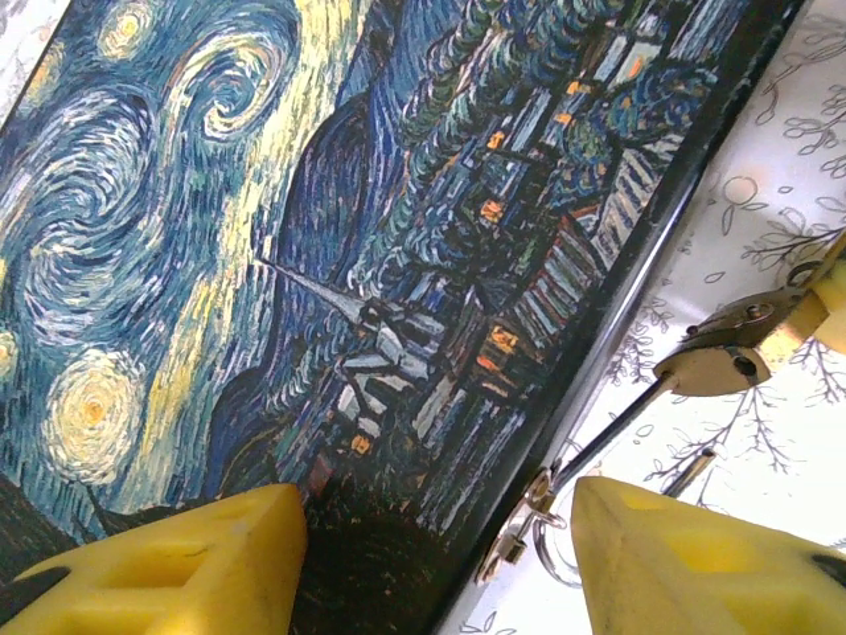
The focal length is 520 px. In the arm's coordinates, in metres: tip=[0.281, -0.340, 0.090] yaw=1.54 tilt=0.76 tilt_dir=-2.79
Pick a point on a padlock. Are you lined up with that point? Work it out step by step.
Padlock: pixel (721, 365)
Spot straight below the gripper: (437, 506)
Offset right in the picture ≈ 0.055 m
Offset up in the picture ≈ 0.028 m
Picture right, in the arm's axes = (cos(yaw), sin(yaw)) = (cos(1.54), sin(1.54)) = (0.031, 1.000)
Picture up, in the arm's axes = (-sin(yaw), cos(yaw)) = (-1.000, 0.031)
Move = offset right × picture right + offset up × picture up = 0.055 × (0.031, 1.000) + 0.028 × (-1.000, 0.031) = (-0.026, 0.056) m
New position = tip + move = (0.281, -0.340) + (-0.026, 0.056) = (0.255, -0.284) m
Length of the move = √((-0.026)² + 0.056²) = 0.062 m
Lined up (within 0.02 m)? 0.062 ≥ 0.02, so no
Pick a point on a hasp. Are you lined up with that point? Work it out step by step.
Hasp: pixel (528, 513)
Spot straight below the gripper: (437, 506)
Offset right in the picture ≈ 0.016 m
Offset up in the picture ≈ -0.001 m
Picture right, in the arm's axes = (cos(yaw), sin(yaw)) = (cos(1.54), sin(1.54)) = (0.031, 1.000)
Picture up, in the arm's axes = (-sin(yaw), cos(yaw)) = (-1.000, 0.031)
Move = offset right × picture right + offset up × picture up = 0.016 × (0.031, 1.000) + (-0.001) × (-1.000, 0.031) = (0.001, 0.016) m
New position = tip + move = (0.281, -0.340) + (0.001, 0.016) = (0.282, -0.324) m
Length of the move = √(0.001² + 0.016²) = 0.016 m
Lined up (within 0.02 m)? 0.016 < 0.02, so yes
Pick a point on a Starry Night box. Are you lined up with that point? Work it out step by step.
Starry Night box: pixel (331, 238)
Spot straight below the gripper: (437, 506)
Offset right in the picture ≈ -0.019 m
Offset up in the picture ≈ 0.051 m
Picture right, in the arm's axes = (cos(yaw), sin(yaw)) = (cos(1.54), sin(1.54)) = (0.031, 1.000)
Picture up, in the arm's axes = (-sin(yaw), cos(yaw)) = (-1.000, 0.031)
Move = offset right × picture right + offset up × picture up = -0.019 × (0.031, 1.000) + 0.051 × (-1.000, 0.031) = (-0.052, -0.017) m
New position = tip + move = (0.281, -0.340) + (-0.052, -0.017) = (0.229, -0.357) m
Length of the move = √((-0.052)² + (-0.017)²) = 0.055 m
Lined up (within 0.02 m)? 0.055 ≥ 0.02, so no
